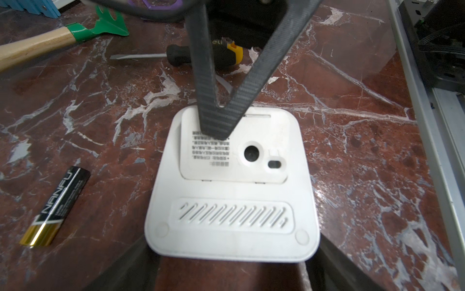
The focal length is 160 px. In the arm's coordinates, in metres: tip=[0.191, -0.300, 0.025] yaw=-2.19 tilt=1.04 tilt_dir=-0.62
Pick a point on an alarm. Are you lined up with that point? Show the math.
Alarm: pixel (231, 196)
Going straight down, the gripper lands at: (232, 236)
Gap right in the image ~ 0.000 m
Gap up in the image ~ 0.014 m
Image right, in the arm's axes = (cos(yaw), sin(yaw)) = (cos(-2.19), sin(-2.19)) = (-0.580, -0.814)
Image up, in the arm's axes = (-sin(yaw), cos(yaw)) = (0.814, -0.580)
Move = gap right * image right + gap up * image up = 0.000 * (-0.580, -0.814) + 0.014 * (0.814, -0.580) = (0.011, -0.008) m
Target = tip + move = (0.191, -0.300) + (0.011, -0.008) = (0.202, -0.308) m
Distance to move = sqrt(0.011**2 + (-0.008)**2) = 0.014 m
Lined up (within 0.02 m)? 0.014 < 0.02, so yes
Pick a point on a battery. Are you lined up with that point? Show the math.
Battery: pixel (56, 208)
Going straight down, the gripper lands at: (232, 236)
Gap right in the image ~ -0.117 m
Gap up in the image ~ 0.016 m
Image right, in the arm's axes = (cos(yaw), sin(yaw)) = (cos(-2.19), sin(-2.19)) = (-0.580, -0.814)
Image up, in the arm's axes = (-sin(yaw), cos(yaw)) = (0.814, -0.580)
Move = gap right * image right + gap up * image up = -0.117 * (-0.580, -0.814) + 0.016 * (0.814, -0.580) = (0.081, 0.086) m
Target = tip + move = (0.191, -0.300) + (0.081, 0.086) = (0.272, -0.214) m
Distance to move = sqrt(0.081**2 + 0.086**2) = 0.118 m
Lined up (within 0.02 m)? 0.118 >= 0.02, so no
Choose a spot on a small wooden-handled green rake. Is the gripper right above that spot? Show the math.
Small wooden-handled green rake: pixel (50, 40)
Going straight down, the gripper lands at: (232, 236)
Gap right in the image ~ -0.219 m
Gap up in the image ~ 0.195 m
Image right, in the arm's axes = (cos(yaw), sin(yaw)) = (cos(-2.19), sin(-2.19)) = (-0.580, -0.814)
Image up, in the arm's axes = (-sin(yaw), cos(yaw)) = (0.814, -0.580)
Move = gap right * image right + gap up * image up = -0.219 * (-0.580, -0.814) + 0.195 * (0.814, -0.580) = (0.286, 0.065) m
Target = tip + move = (0.191, -0.300) + (0.286, 0.065) = (0.477, -0.235) m
Distance to move = sqrt(0.286**2 + 0.065**2) = 0.293 m
Lined up (within 0.02 m)? 0.293 >= 0.02, so no
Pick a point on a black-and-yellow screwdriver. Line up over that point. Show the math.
Black-and-yellow screwdriver: pixel (224, 56)
Going straight down, the gripper lands at: (232, 236)
Gap right in the image ~ -0.009 m
Gap up in the image ~ 0.166 m
Image right, in the arm's axes = (cos(yaw), sin(yaw)) = (cos(-2.19), sin(-2.19)) = (-0.580, -0.814)
Image up, in the arm's axes = (-sin(yaw), cos(yaw)) = (0.814, -0.580)
Move = gap right * image right + gap up * image up = -0.009 * (-0.580, -0.814) + 0.166 * (0.814, -0.580) = (0.140, -0.089) m
Target = tip + move = (0.191, -0.300) + (0.140, -0.089) = (0.331, -0.389) m
Distance to move = sqrt(0.140**2 + (-0.089)**2) = 0.166 m
Lined up before the move (within 0.02 m)? 0.166 >= 0.02, so no
